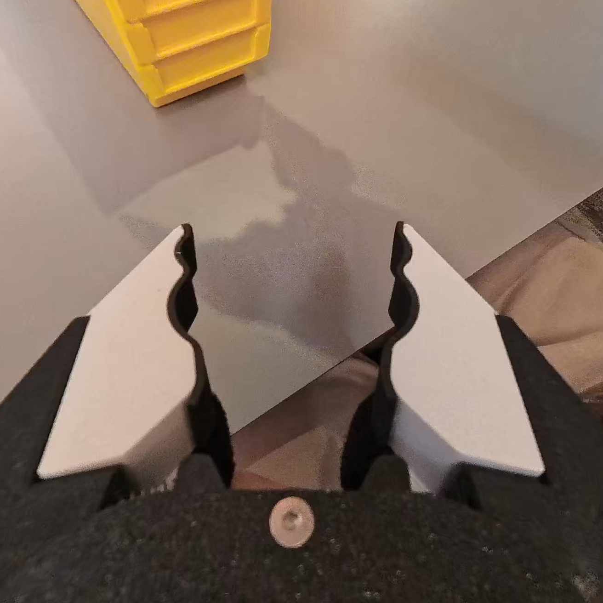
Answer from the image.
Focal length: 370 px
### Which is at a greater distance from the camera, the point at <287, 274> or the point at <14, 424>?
The point at <287, 274> sits farther back.

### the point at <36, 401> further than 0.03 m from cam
yes

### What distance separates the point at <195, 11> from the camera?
0.201 m from the camera.

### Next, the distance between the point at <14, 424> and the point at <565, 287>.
Just about 0.352 m.

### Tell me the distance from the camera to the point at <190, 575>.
Looks like 0.049 m.

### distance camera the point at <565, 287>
About 0.300 m from the camera.

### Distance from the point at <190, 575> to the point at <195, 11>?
It's about 0.261 m.

